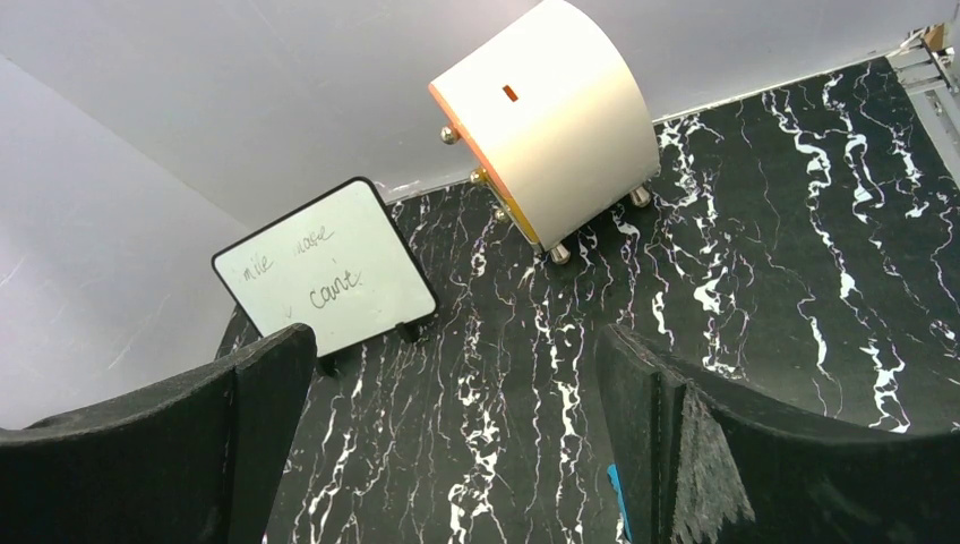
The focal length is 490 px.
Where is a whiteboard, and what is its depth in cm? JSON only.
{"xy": [325, 272], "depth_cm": 68.3}
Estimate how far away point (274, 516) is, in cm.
66.3
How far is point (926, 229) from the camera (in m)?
0.464
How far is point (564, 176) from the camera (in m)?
0.508
